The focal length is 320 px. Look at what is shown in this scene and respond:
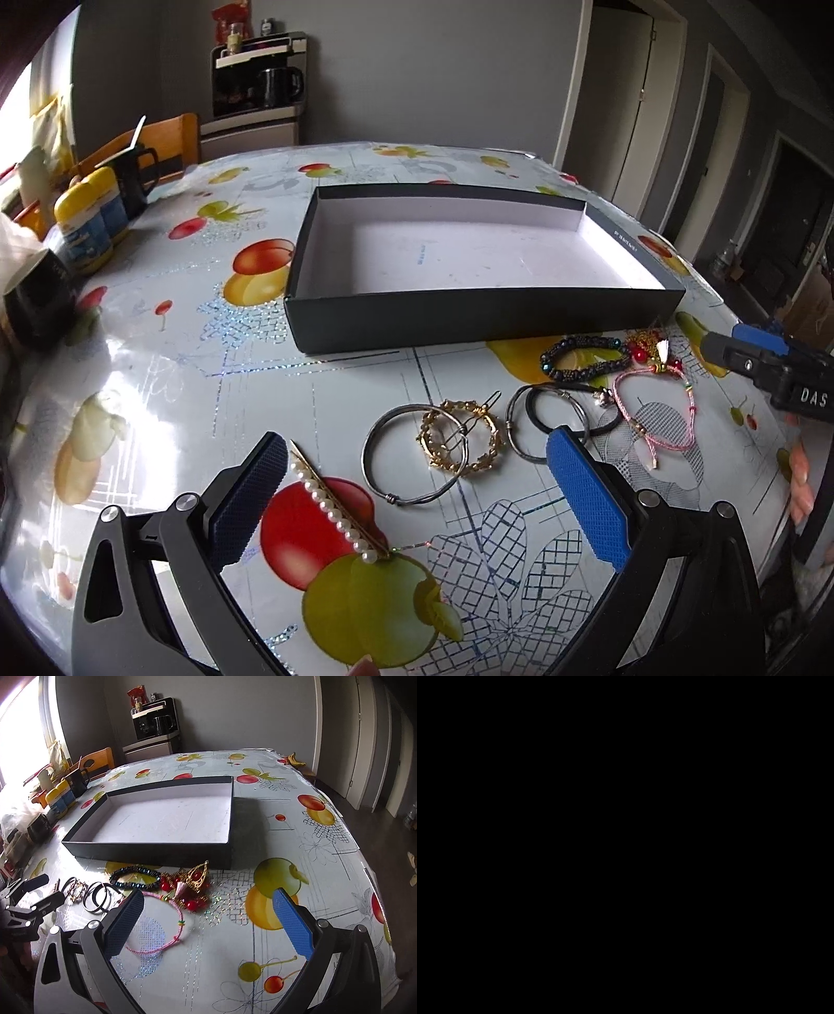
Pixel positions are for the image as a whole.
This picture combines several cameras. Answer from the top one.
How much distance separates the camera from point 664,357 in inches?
7.15

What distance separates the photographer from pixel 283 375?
6.44 inches

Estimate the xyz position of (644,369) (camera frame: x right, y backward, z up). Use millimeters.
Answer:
(157, -183, -17)

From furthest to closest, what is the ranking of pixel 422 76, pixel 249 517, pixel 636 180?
pixel 636 180
pixel 422 76
pixel 249 517

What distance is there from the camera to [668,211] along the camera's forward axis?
1778 mm

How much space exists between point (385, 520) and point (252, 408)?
0.087 m

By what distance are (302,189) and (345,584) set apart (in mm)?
414

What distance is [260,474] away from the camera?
8.6 centimetres

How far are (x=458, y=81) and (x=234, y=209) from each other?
1316mm

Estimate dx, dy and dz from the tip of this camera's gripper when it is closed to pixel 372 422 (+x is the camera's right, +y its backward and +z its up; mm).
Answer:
(-21, -19, -3)

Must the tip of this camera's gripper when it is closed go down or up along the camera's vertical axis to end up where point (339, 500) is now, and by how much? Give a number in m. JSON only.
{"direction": "down", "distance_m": 0.031}

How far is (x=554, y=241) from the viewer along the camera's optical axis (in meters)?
0.298

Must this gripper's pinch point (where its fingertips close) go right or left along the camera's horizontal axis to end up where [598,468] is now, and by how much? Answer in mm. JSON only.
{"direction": "right", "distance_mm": 53}

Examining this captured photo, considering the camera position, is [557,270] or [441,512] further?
[557,270]

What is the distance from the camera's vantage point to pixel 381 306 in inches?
6.21

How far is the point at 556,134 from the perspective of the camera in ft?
4.340

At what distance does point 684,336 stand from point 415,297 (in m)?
0.252

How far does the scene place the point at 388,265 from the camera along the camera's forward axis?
0.781 feet

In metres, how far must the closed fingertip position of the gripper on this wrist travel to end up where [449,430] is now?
0.026

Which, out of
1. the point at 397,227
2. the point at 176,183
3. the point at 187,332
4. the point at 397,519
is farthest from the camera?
the point at 176,183

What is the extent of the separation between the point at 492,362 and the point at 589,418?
0.215ft

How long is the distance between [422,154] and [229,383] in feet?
1.743

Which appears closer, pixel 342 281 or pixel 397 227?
pixel 342 281

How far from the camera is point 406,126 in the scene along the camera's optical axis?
3.920ft

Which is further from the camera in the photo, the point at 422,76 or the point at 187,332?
the point at 422,76

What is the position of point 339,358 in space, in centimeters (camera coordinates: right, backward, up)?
(-4.3, -17.6, -0.8)

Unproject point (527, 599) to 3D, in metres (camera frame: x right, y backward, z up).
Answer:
(0.044, -0.093, -0.103)
